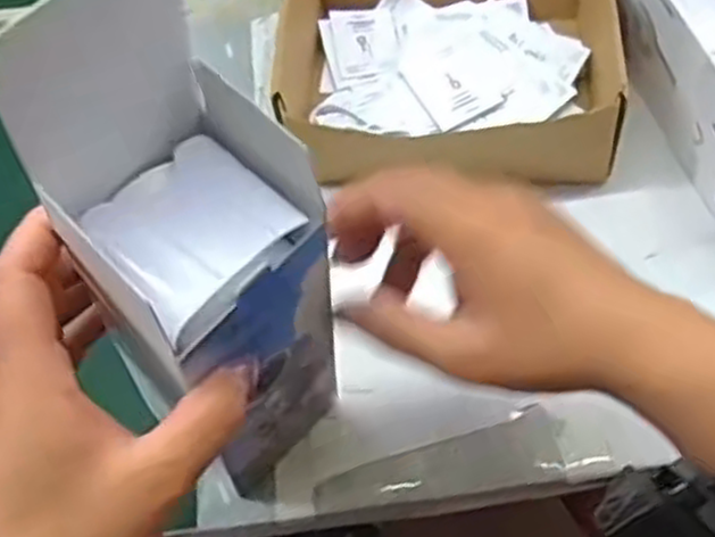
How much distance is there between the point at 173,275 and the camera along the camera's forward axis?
286 mm

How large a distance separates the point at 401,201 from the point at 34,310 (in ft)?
0.423

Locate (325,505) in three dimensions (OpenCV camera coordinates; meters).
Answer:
(-0.016, 0.119, 0.424)

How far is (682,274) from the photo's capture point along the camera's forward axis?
48.7cm

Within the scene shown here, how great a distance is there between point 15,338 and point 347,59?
0.383 metres

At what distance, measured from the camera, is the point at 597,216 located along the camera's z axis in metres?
0.527

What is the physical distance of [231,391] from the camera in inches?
11.75

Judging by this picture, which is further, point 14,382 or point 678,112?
point 678,112

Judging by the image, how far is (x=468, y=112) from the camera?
556mm

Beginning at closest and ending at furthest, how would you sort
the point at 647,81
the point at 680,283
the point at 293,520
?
the point at 293,520, the point at 680,283, the point at 647,81

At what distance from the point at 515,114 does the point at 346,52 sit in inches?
5.44

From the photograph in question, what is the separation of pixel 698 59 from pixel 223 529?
0.360m

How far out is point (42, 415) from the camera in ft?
0.903

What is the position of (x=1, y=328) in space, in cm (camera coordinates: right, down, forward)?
(-11.4, 1.9, 28.6)

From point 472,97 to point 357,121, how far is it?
77 millimetres

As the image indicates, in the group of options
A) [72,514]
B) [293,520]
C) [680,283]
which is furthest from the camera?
[680,283]

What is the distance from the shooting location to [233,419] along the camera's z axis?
0.296m

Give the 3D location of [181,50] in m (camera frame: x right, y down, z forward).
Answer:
(-0.058, -0.073, 0.294)

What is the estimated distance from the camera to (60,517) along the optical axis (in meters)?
0.270

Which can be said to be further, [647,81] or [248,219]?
[647,81]

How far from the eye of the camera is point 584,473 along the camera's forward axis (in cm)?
42.3

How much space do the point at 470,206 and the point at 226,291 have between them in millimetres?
87
